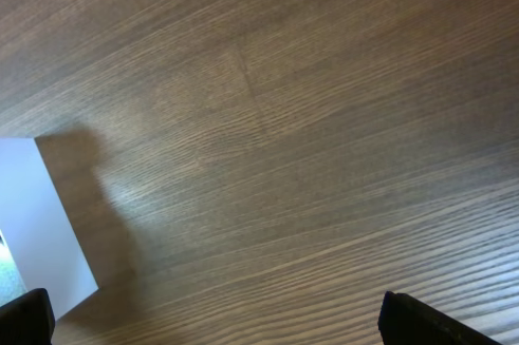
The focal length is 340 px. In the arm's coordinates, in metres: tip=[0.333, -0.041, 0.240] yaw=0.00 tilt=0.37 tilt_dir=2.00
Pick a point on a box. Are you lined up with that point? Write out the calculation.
Box: at (3, 159)
Where the gripper would land: (267, 193)
Error right in the image ≈ -0.259 m
Error up in the image ≈ 0.033 m
Image right, in the arm's axes = (cos(yaw), sin(yaw)) = (cos(0.00), sin(0.00)) = (1.000, 0.000)
Image up, in the arm's axes = (-sin(yaw), cos(yaw)) = (0.000, 1.000)
Move = error right × image right + error up × image up = -0.259 × (1.000, 0.000) + 0.033 × (0.000, 1.000) = (-0.259, 0.033) m
Goal = tip + move = (0.333, -0.041) + (-0.259, 0.033) = (0.074, -0.008) m
Length of the move = √((-0.259)² + 0.033²) = 0.261 m
Lined up (within 0.02 m)? 0.261 ≥ 0.02, so no
